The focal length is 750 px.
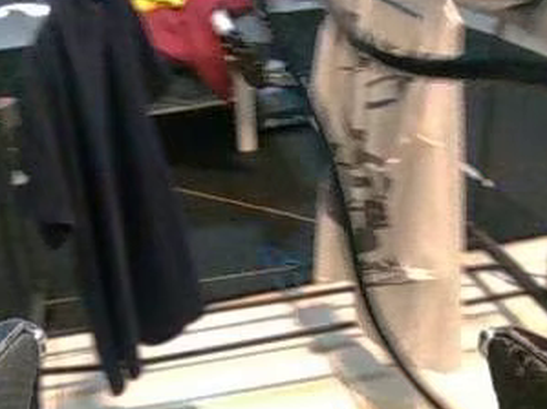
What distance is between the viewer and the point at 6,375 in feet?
0.300

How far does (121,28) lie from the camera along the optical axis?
1.005m

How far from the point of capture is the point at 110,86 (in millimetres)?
1005

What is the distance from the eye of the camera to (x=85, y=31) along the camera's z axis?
973 mm
